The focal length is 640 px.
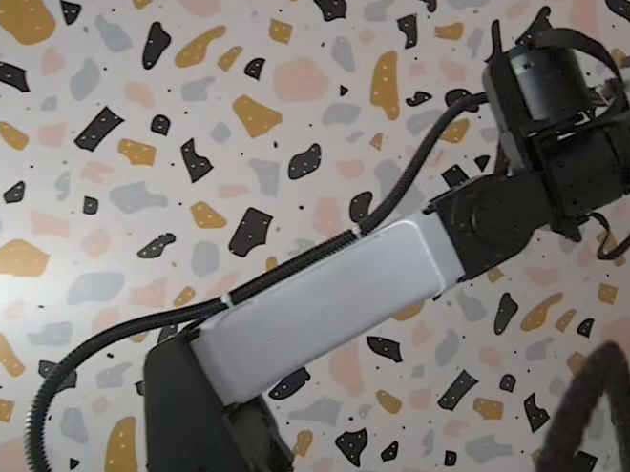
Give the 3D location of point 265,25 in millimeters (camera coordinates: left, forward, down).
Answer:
(46, 814, -232)

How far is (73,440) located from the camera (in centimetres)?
86.1

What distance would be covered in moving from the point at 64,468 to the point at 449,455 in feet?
1.427

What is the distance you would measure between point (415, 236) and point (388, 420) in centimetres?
45.5

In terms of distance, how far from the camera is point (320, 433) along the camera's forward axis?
82.7 centimetres

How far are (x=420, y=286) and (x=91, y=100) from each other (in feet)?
1.817

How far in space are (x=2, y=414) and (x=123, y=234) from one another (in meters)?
0.224

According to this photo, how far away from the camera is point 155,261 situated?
0.844 meters

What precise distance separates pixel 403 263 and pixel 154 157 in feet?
1.614

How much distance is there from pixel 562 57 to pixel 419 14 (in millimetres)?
396

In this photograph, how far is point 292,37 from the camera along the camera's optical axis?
0.810 m

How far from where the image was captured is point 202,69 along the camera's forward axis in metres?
0.828

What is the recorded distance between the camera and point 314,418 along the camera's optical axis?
2.711ft

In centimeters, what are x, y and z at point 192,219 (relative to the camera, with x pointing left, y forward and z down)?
(12.6, 83.7, -1.8)

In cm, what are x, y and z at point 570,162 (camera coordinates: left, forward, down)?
(-17.6, 42.1, -4.8)

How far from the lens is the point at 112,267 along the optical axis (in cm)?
85.0

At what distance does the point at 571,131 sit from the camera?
0.433 metres

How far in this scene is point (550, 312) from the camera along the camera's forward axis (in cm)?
77.9
